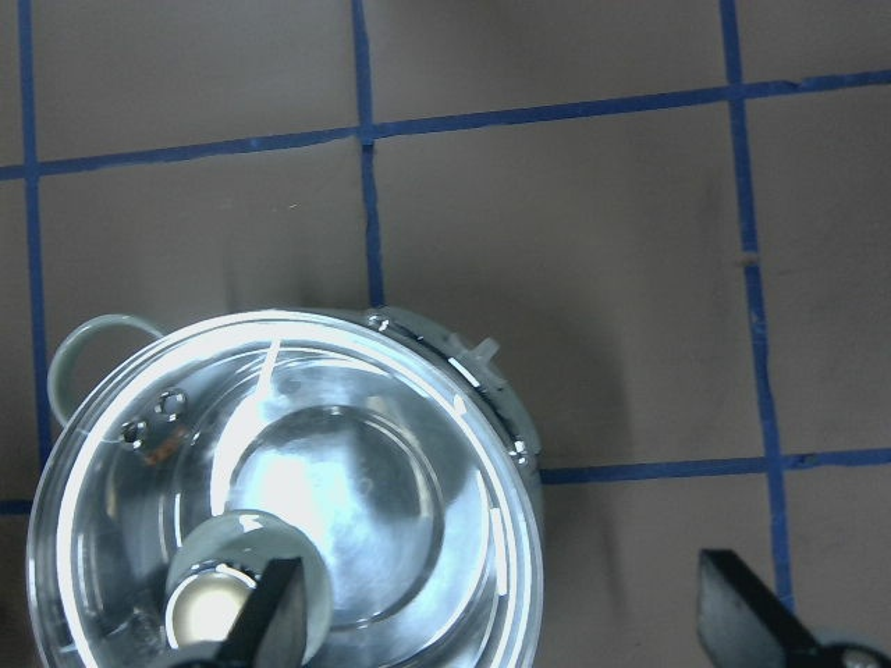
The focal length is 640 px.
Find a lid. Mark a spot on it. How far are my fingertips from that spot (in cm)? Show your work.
Where the fingertips would meet: at (497, 571), depth ≈ 16.0 cm
Lid: at (308, 420), depth ≈ 38.2 cm
Forward = object depth − fingertip depth = 38.2 − 16.0 = 22.2 cm
Right of the fingertips ≈ -9.7 cm
Down from the fingertips ≈ -0.6 cm
Total distance = √(forward² + right² + down²) = √(22.2² + (-9.7)² + (-0.6)²) = 24.2 cm
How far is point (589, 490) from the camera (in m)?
0.410
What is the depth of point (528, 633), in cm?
28.6
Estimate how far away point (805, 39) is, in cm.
40.6
